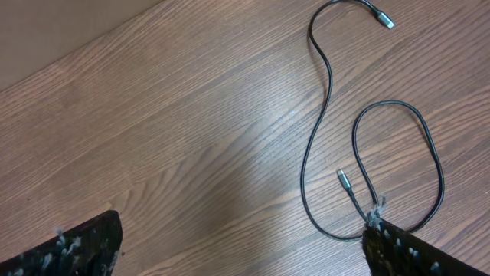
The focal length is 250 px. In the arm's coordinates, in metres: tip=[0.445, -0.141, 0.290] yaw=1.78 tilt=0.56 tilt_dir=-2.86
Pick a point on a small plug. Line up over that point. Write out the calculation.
Small plug: pixel (385, 20)
Where the gripper would land: (253, 178)
Gap right in the image ≈ 0.207 m
Gap up in the image ≈ 0.248 m
Image right, in the arm's axes = (cos(yaw), sin(yaw)) = (cos(1.78), sin(1.78)) = (-0.208, 0.978)
Image up, in the arm's axes = (-sin(yaw), cos(yaw)) = (-0.978, -0.208)
Move = gap right * image right + gap up * image up = 0.207 * (-0.208, 0.978) + 0.248 * (-0.978, -0.208) = (-0.286, 0.151) m
Goal = tip + move = (0.445, -0.141) + (-0.286, 0.151) = (0.159, 0.010) m
Length of the move = sqrt((-0.286)^2 + 0.151^2) = 0.323 m
Lined up before the move (within 0.02 m)? 0.323 >= 0.02, so no
